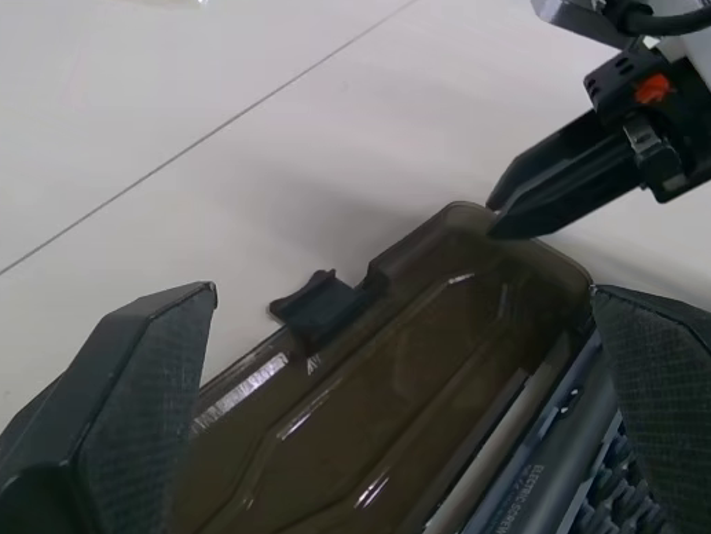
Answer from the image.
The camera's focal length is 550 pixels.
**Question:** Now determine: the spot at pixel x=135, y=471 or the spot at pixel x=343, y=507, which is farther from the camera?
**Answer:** spot at pixel x=343, y=507

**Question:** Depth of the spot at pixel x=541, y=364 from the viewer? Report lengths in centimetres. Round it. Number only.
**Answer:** 21

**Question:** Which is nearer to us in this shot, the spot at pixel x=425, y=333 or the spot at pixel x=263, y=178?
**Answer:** spot at pixel x=425, y=333

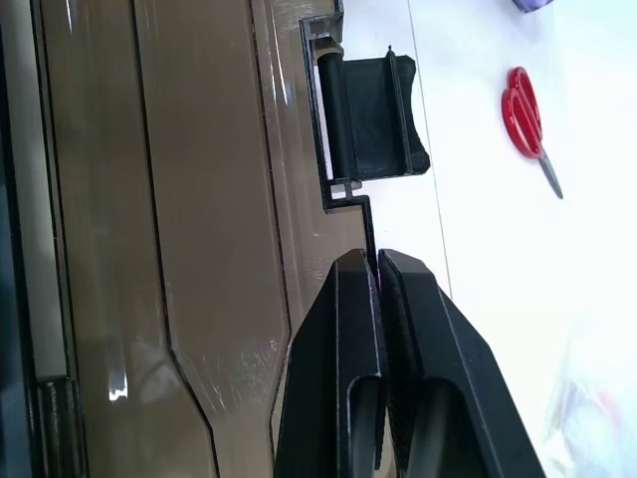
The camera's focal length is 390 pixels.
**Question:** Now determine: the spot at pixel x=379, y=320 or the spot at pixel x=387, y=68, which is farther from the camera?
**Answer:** spot at pixel x=387, y=68

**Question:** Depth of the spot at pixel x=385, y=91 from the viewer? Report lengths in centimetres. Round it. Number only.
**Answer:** 10

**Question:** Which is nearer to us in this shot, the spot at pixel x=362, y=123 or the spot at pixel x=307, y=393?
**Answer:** spot at pixel x=307, y=393

